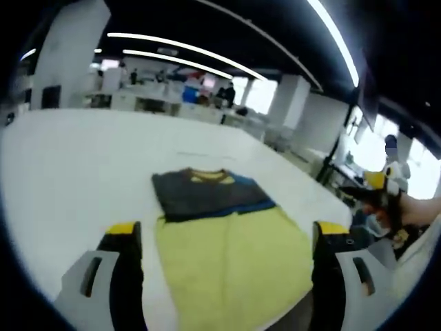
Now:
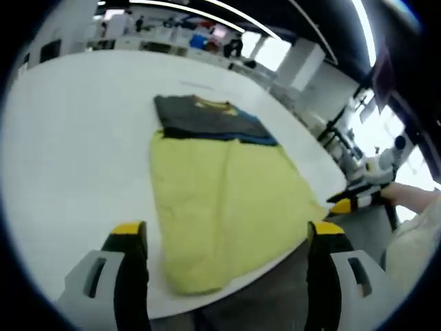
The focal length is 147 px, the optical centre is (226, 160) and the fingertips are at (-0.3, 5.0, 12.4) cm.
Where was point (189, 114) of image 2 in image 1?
[187, 194]
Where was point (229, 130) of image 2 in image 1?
[227, 204]
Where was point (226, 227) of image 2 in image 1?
[231, 300]
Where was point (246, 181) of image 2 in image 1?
[246, 253]
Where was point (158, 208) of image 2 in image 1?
[170, 290]
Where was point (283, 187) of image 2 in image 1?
[284, 250]
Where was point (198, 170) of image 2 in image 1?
[201, 252]
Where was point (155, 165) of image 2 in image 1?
[162, 251]
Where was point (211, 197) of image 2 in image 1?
[215, 276]
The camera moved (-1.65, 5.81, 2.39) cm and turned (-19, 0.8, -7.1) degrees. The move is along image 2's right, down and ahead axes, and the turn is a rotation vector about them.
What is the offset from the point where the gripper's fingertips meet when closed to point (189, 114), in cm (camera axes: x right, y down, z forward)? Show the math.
In image 1: (187, 194)
Lens distortion: too large to triangulate
Estimated depth ~ 31.3 cm
Right of the camera ~ -8.3 cm
Down from the camera ~ -10.4 cm
Offset = (right, down, depth) - fingertips = (-8.3, -10.4, 31.3) - (-0.3, 5.0, 12.4) = (-8.0, -15.4, 18.9) cm
Between the fingers? no
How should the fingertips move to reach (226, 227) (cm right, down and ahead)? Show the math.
In image 1: (231, 300)
Lens distortion: too large to triangulate
Estimated depth ~ 17.7 cm
Right of the camera ~ 0.0 cm
Down from the camera ~ 8.6 cm
Offset = (right, down, depth) - fingertips = (0.0, 8.6, 17.7) - (-0.3, 5.0, 12.4) = (0.3, 3.6, 5.3) cm
Between the fingers? no
